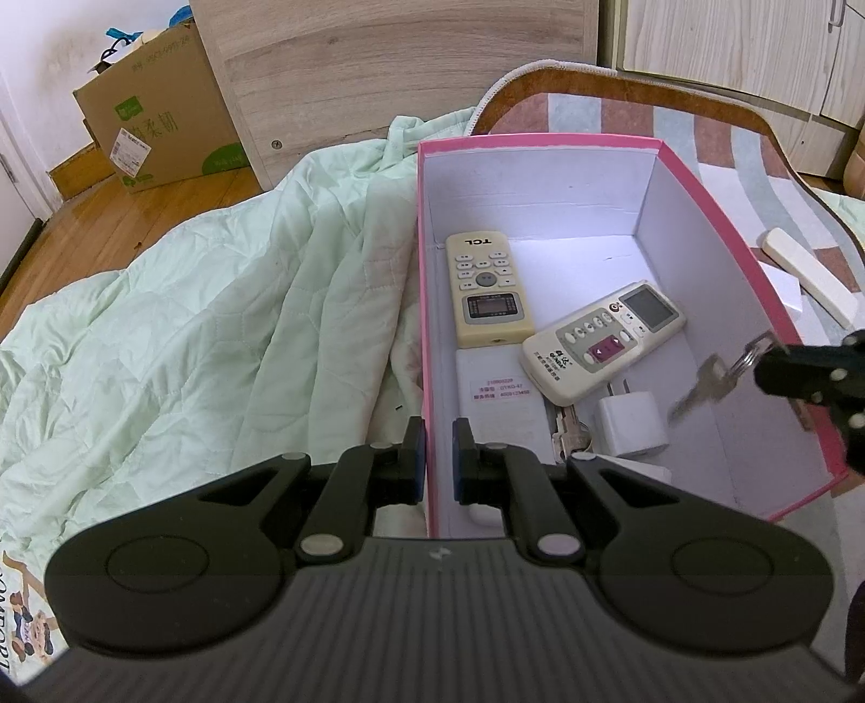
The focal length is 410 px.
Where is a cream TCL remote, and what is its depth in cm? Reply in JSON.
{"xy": [487, 293], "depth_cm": 29.4}
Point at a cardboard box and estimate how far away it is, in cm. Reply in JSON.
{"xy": [160, 93], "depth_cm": 41.0}
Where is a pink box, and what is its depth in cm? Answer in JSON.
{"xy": [596, 213], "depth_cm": 32.6}
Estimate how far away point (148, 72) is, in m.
0.372
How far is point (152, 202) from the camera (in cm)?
56.1
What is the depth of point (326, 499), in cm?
7.4
